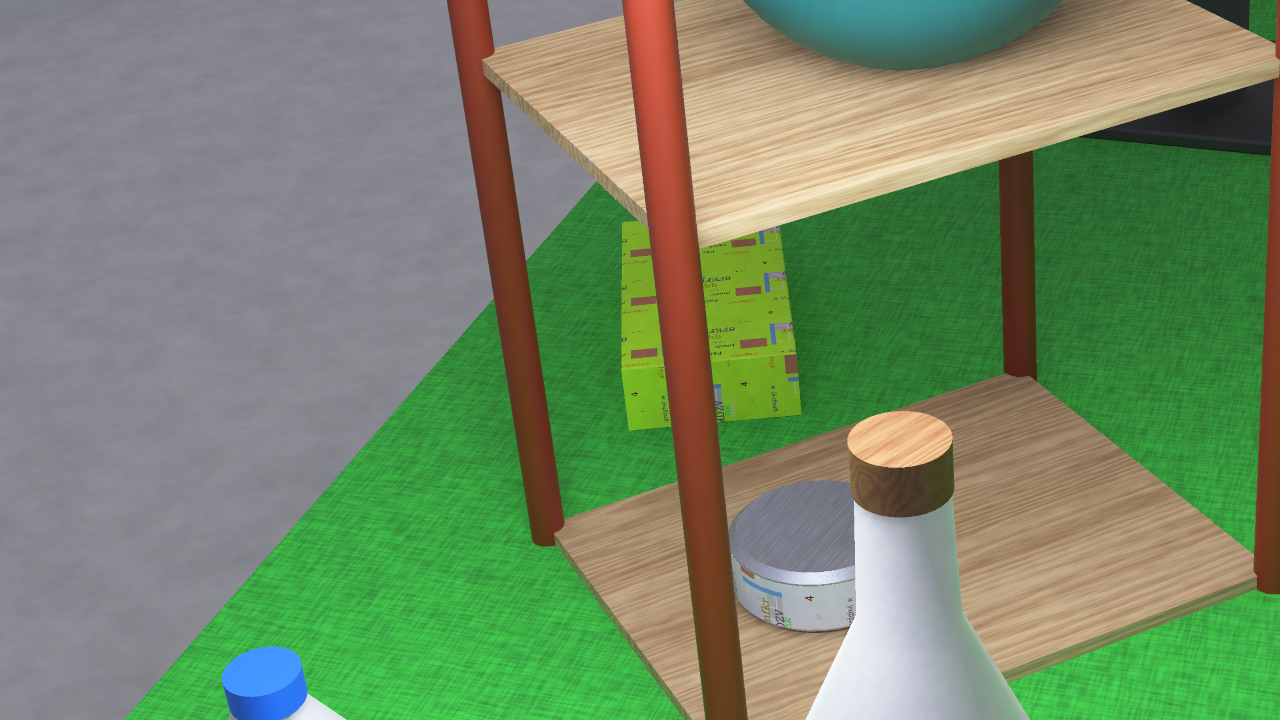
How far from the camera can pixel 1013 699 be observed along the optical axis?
67.4 cm

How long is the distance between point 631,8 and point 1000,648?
388mm

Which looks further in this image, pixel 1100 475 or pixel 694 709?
pixel 1100 475

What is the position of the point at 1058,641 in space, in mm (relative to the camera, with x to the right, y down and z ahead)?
(192, 129, 1007)

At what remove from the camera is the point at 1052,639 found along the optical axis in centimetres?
100.9

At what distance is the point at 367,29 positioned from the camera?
3.642 metres

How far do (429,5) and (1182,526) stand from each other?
9.161 ft

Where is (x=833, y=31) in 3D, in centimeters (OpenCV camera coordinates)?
(7.9, -13.4, 89.6)

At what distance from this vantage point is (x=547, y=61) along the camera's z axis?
985 mm

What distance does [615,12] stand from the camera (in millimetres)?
3590

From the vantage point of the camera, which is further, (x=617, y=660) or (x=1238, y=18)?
(x=1238, y=18)

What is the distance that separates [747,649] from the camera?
1026 mm

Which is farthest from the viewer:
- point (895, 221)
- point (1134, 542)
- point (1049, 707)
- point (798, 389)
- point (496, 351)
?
point (895, 221)

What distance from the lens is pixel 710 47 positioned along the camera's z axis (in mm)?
979

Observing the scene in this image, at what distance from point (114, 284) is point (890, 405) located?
75.09 inches

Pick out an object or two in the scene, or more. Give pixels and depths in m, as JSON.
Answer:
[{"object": "box", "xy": [733, 325], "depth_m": 1.226}]

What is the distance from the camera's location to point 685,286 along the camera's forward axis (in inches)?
32.36

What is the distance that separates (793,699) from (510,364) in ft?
0.718
